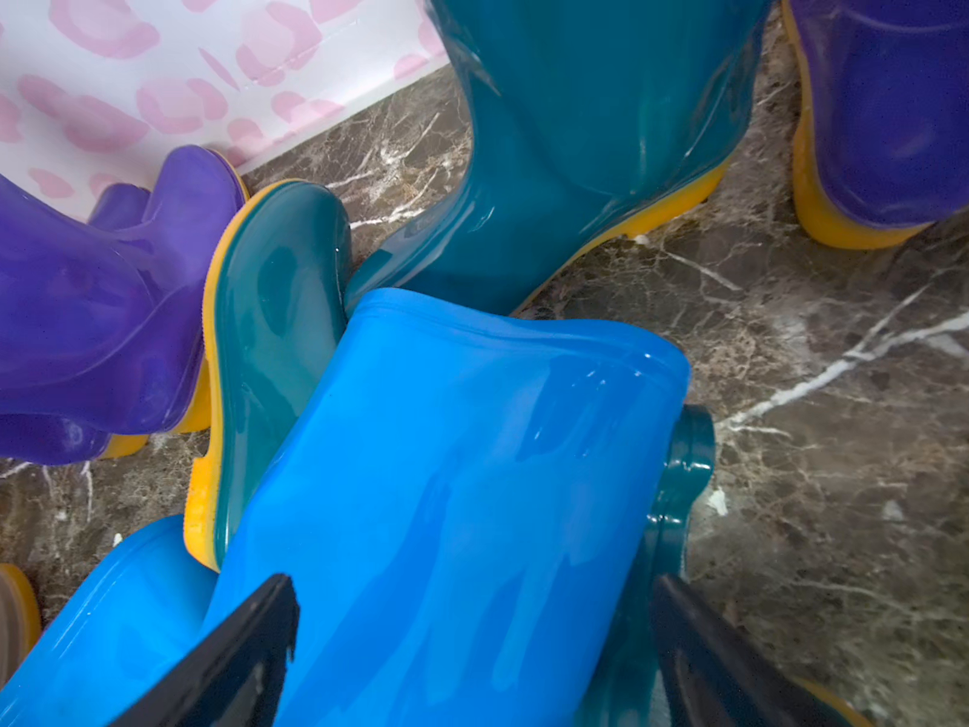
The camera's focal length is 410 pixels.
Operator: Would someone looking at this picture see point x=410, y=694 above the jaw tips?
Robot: no
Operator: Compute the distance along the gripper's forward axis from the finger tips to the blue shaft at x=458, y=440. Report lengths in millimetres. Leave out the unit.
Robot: 63
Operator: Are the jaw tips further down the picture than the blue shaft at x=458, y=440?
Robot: yes
